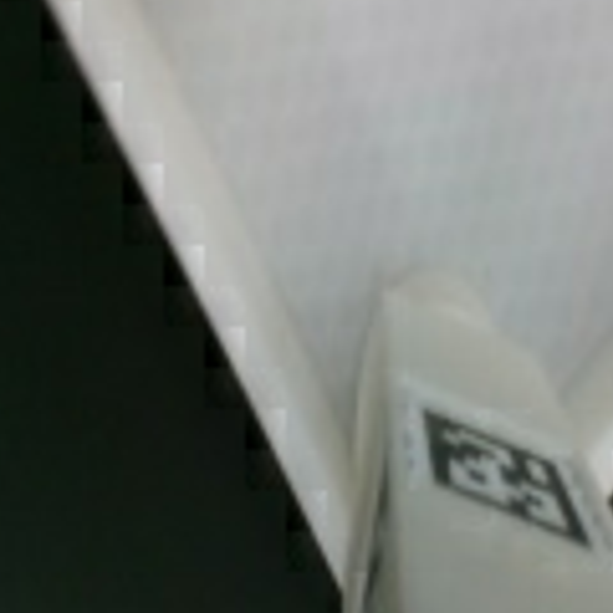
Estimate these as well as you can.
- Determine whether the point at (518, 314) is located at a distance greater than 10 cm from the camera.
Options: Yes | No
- Yes
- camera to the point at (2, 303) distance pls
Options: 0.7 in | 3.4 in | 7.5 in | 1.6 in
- 7.5 in
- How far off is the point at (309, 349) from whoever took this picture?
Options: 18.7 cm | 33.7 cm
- 18.7 cm
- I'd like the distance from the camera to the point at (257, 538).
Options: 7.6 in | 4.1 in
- 7.6 in
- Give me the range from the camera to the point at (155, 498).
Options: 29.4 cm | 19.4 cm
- 19.4 cm
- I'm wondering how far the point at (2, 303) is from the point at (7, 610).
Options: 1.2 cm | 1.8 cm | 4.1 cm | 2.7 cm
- 4.1 cm
